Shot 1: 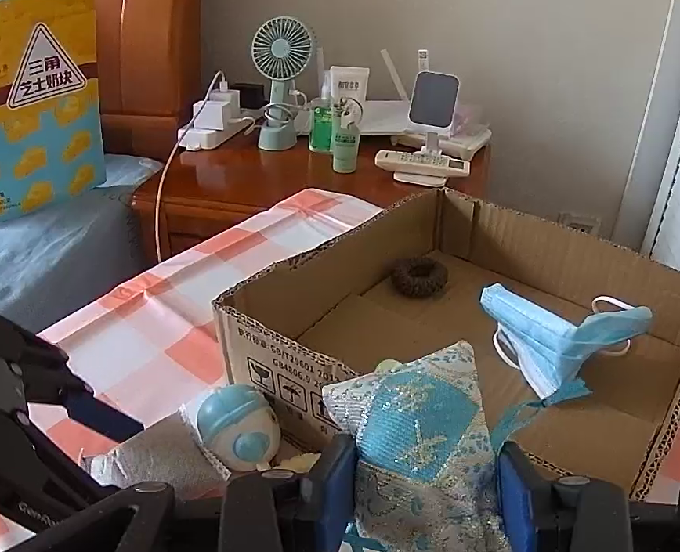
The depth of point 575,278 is 434 millimetres.
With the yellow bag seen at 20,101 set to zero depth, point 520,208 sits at 383 millimetres.
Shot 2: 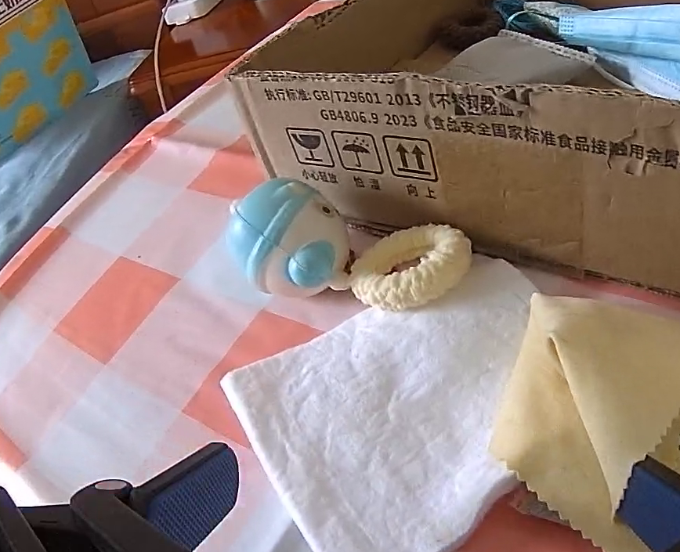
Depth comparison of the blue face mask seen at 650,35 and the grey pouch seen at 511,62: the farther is the grey pouch.
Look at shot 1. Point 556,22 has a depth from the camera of 878 millimetres.
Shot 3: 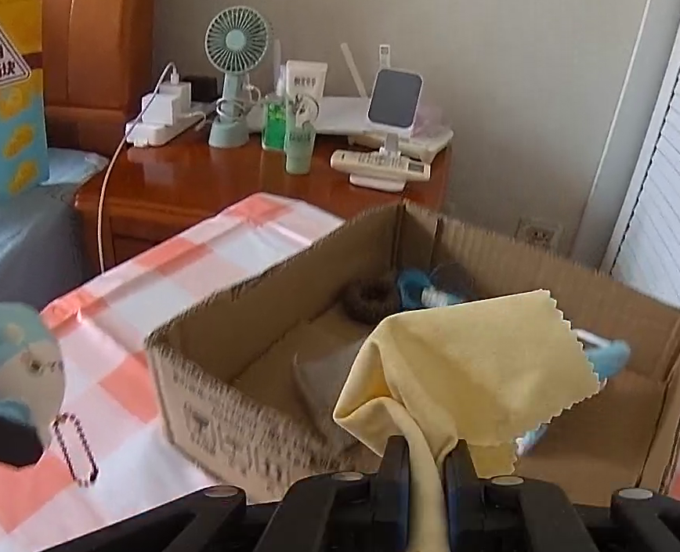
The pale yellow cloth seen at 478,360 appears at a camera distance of 153 millimetres.
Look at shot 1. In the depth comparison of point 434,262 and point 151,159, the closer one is point 434,262.
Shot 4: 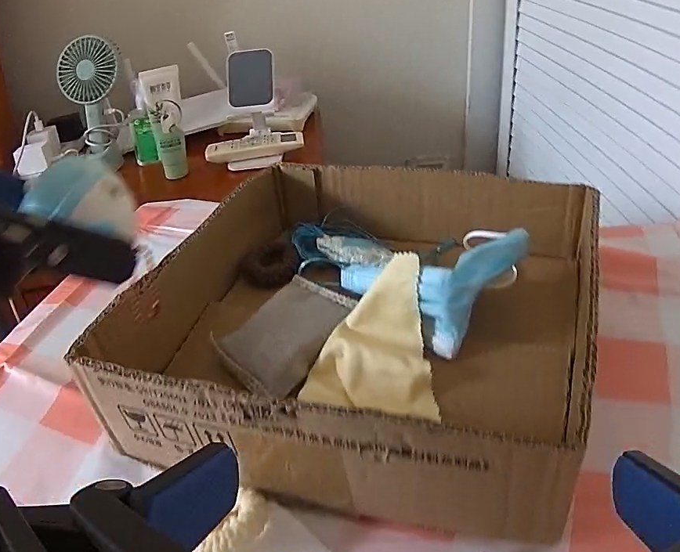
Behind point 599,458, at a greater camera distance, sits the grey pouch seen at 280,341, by 58 millimetres.
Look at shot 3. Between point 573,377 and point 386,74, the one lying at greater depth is point 386,74.
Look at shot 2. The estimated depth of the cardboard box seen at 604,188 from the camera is 170 millimetres.
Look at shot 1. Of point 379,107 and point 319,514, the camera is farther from point 379,107.
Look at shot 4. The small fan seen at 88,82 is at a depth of 760 millimetres.
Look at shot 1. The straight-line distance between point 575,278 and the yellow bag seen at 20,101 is 722 millimetres.
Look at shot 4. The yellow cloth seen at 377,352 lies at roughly 316 millimetres from the camera.
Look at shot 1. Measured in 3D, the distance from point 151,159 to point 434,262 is 630 millimetres.
